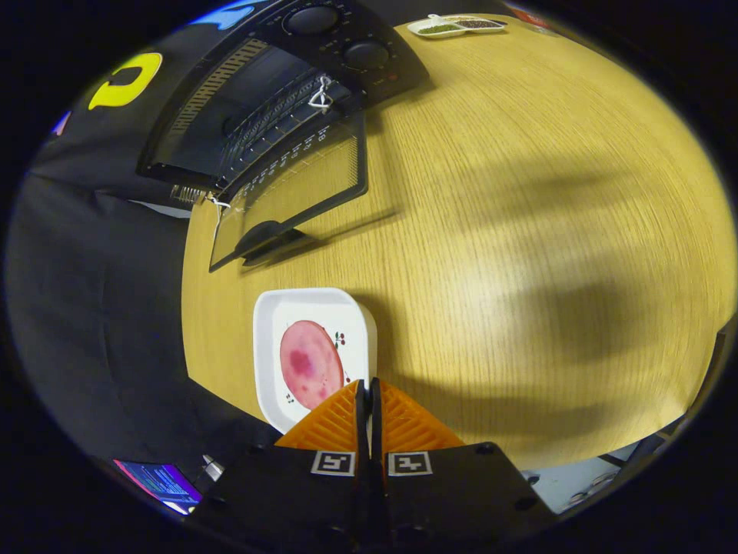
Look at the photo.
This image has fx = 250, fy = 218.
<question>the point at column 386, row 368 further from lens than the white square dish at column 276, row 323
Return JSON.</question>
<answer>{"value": false}</answer>
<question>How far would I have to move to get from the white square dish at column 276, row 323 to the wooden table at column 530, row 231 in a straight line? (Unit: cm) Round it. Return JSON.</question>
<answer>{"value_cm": 22}</answer>
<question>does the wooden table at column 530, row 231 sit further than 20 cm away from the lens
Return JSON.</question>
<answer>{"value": false}</answer>
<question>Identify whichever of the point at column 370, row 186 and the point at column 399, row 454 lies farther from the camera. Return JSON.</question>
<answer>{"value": "point at column 370, row 186"}</answer>
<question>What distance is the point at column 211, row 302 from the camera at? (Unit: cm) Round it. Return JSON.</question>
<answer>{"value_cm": 37}</answer>
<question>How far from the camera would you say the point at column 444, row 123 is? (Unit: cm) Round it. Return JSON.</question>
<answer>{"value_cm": 15}</answer>
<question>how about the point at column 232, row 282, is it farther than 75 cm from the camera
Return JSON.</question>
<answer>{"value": false}</answer>
